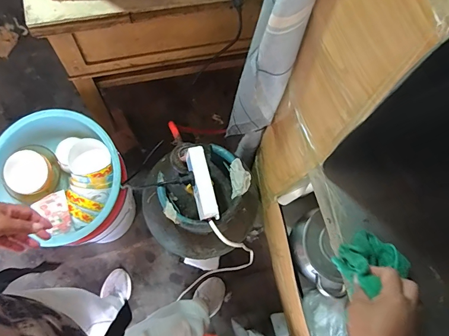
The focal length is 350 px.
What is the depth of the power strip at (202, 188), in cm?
74.1
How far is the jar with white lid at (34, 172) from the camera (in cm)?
101.1
